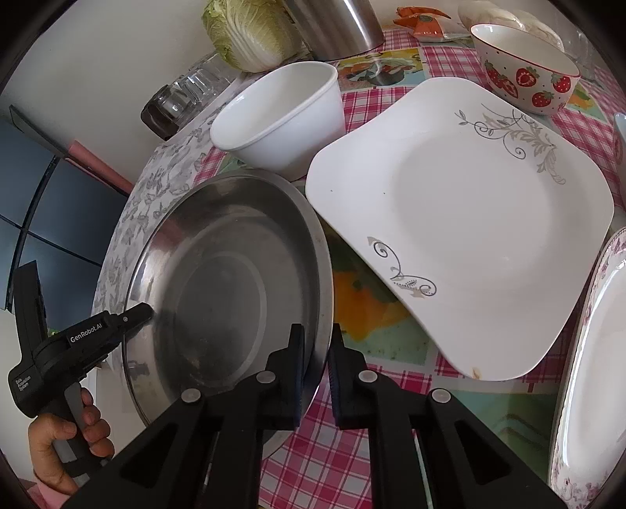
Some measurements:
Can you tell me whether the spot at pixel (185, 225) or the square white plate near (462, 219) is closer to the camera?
The square white plate near (462, 219).
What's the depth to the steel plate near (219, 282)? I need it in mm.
191 millimetres.
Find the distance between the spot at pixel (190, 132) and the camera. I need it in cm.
38.1 centimetres.
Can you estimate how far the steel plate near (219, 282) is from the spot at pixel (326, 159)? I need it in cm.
12.8 centimetres.
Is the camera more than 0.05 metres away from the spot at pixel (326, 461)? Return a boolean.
True
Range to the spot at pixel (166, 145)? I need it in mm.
422 millimetres.
